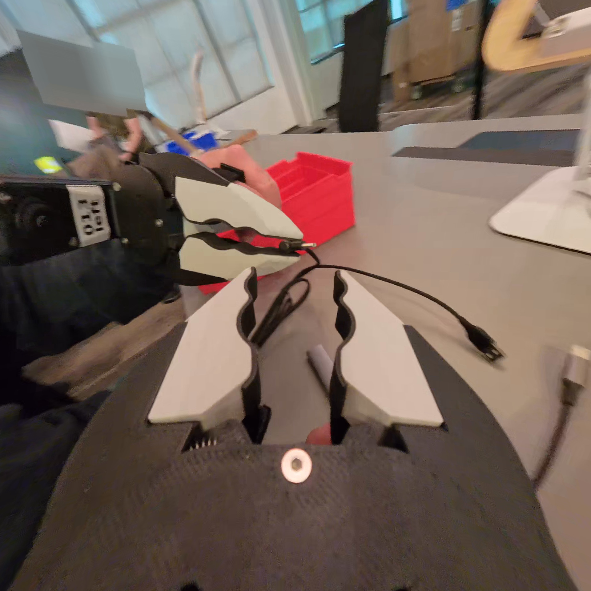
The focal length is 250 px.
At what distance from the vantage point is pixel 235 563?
0.126 ft

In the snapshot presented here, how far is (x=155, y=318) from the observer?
6.080 ft

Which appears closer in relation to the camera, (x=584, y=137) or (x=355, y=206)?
(x=584, y=137)

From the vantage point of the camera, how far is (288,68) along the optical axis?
4.206 metres

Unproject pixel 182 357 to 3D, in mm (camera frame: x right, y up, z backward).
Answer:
(-36, -19, -78)

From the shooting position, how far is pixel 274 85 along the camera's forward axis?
173.34 inches

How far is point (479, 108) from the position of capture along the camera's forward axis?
1.445 m

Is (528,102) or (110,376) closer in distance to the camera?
(110,376)

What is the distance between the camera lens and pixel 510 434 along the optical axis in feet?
0.572

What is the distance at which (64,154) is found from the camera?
8.718 ft

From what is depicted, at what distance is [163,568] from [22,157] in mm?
3959

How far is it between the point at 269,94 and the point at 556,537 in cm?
567.7

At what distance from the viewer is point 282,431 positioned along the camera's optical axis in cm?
23.3

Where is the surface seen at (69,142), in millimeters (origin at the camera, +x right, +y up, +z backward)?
(-2311, 1561, -2538)

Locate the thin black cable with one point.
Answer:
(394, 283)

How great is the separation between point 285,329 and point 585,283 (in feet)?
0.984

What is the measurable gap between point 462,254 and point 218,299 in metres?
0.316
